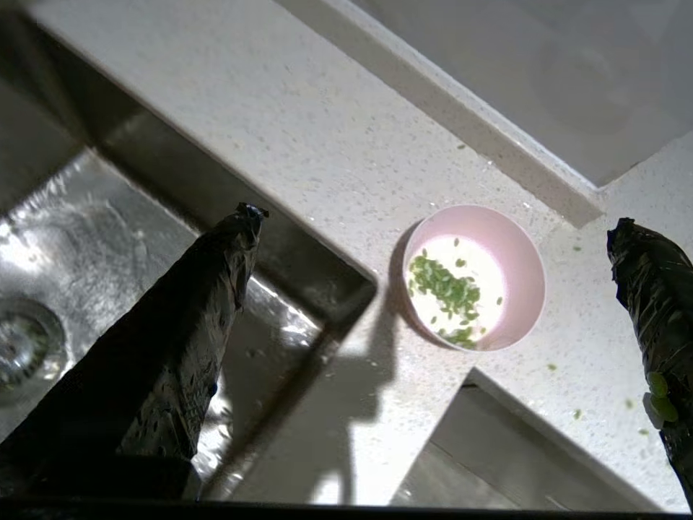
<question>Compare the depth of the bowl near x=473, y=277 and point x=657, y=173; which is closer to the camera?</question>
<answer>the bowl near x=473, y=277</answer>
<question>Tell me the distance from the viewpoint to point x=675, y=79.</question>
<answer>29 cm</answer>
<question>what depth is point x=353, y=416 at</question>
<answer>36 cm</answer>
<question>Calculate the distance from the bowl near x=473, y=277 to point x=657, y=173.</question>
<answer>27 cm</answer>
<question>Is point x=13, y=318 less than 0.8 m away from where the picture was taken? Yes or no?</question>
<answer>yes</answer>
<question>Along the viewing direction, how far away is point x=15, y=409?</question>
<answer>52 cm</answer>
